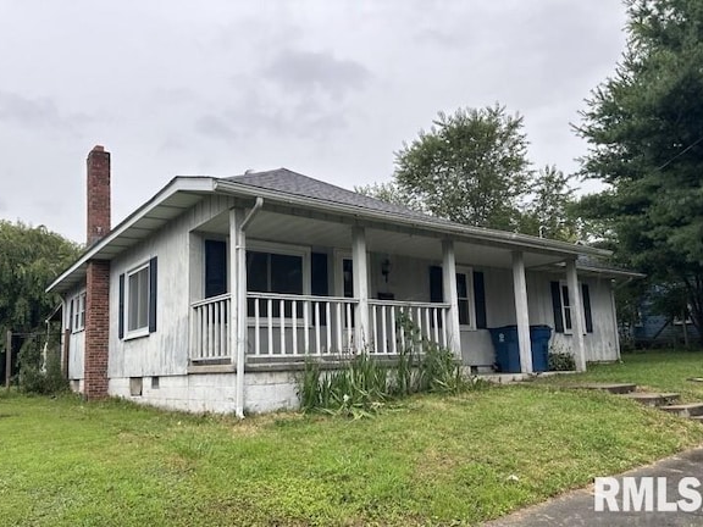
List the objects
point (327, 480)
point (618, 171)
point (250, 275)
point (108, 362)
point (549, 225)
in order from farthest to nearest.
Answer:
point (549, 225)
point (618, 171)
point (108, 362)
point (250, 275)
point (327, 480)

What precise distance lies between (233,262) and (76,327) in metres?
9.49

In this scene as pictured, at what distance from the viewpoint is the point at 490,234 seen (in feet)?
33.6

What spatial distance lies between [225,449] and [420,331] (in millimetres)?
4573

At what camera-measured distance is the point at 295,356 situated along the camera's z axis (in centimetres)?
772

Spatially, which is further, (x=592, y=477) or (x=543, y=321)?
(x=543, y=321)

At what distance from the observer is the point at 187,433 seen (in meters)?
6.28

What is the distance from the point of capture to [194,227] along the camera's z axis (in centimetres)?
868

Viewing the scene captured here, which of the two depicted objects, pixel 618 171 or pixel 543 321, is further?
pixel 618 171

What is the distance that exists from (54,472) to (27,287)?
20516 millimetres

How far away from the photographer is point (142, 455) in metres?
5.28

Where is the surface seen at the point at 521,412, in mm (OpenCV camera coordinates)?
(1978, 1736, 6887)

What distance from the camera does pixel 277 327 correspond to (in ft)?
30.5

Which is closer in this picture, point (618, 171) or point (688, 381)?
point (688, 381)

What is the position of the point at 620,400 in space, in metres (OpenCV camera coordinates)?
(3.55, 1.81, 7.82)

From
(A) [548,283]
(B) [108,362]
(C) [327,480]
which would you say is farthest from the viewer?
(A) [548,283]

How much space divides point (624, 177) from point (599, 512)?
1582 centimetres

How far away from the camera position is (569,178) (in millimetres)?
30852

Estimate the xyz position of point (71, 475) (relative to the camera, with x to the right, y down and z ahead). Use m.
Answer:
(-2.17, 1.64, 4.60)

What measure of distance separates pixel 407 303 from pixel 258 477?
16.8 ft

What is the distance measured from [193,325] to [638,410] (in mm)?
6070

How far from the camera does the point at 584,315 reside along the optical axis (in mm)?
15144

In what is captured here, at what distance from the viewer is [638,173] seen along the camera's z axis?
678 inches
